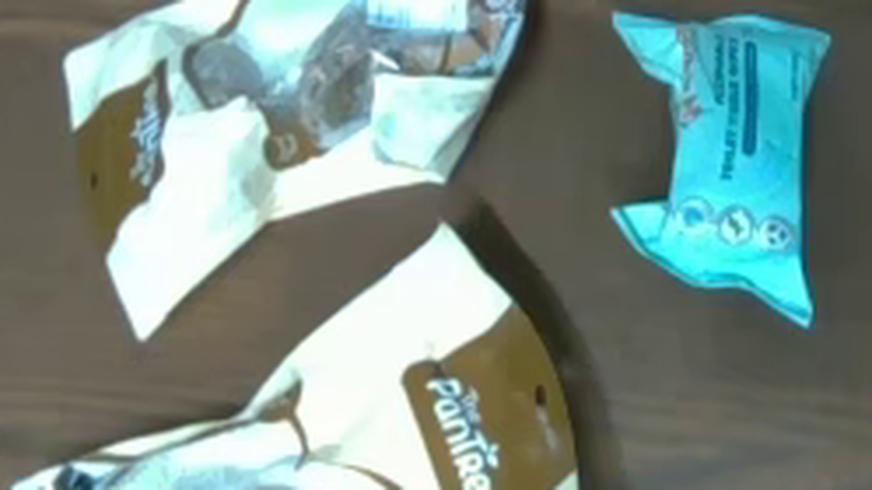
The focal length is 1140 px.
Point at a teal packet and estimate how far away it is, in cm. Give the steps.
Position in the image: (723, 232)
Edges: (705, 289), (722, 20)
Apparent size = sqrt((722 - 705)**2 + (289 - 20)**2) = 270 px
Actual size ~ 10.5 cm
Depth = focal length * actual size / apparent size = 1140 * 10.5 / 270 = 44.3 cm
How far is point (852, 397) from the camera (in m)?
0.42
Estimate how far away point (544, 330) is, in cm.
45.4
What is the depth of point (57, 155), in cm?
51.8
